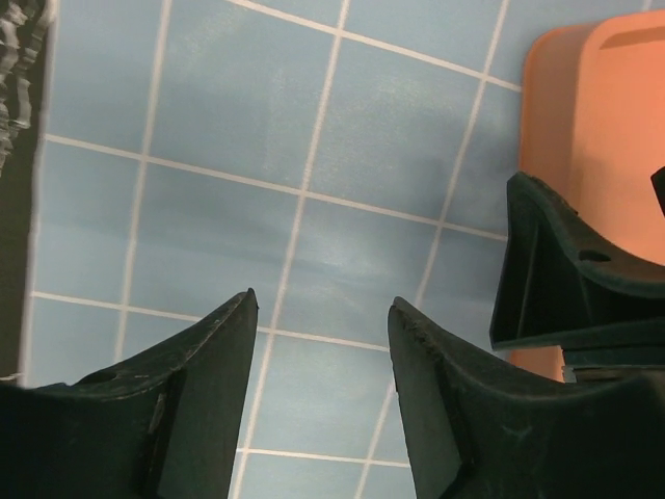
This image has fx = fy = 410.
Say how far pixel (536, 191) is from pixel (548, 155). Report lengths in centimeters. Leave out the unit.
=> 6.4
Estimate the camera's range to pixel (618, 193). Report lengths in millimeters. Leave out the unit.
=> 246
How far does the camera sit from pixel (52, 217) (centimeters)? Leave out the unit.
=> 20.4
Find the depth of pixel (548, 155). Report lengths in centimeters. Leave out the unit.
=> 21.3
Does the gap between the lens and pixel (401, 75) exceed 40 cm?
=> Nope.
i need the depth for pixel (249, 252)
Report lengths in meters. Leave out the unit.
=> 0.223
